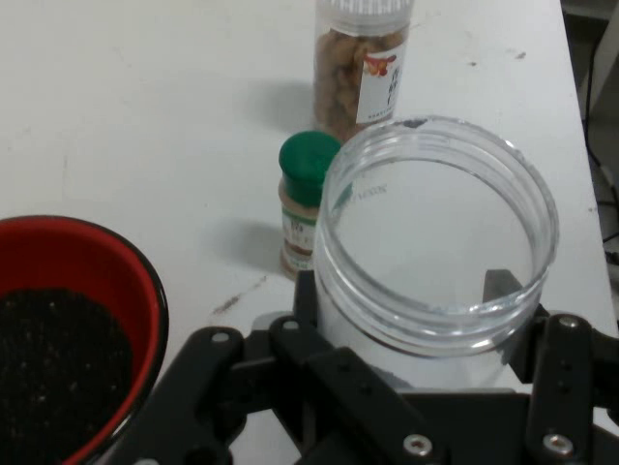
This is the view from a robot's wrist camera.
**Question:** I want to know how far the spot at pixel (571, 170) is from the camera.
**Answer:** The z-distance from the camera to the spot at pixel (571, 170) is 44.3 centimeters.

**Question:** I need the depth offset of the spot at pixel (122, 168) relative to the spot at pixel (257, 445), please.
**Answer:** Seen from the camera, the spot at pixel (122, 168) lies further off than the spot at pixel (257, 445) by about 11.9 centimeters.

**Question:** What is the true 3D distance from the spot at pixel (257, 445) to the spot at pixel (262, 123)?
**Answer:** From the spot at pixel (257, 445) to the spot at pixel (262, 123) it is 25.1 centimeters.

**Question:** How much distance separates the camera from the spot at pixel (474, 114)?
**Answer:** Seen from the camera, the spot at pixel (474, 114) lies at a depth of 47.7 centimeters.

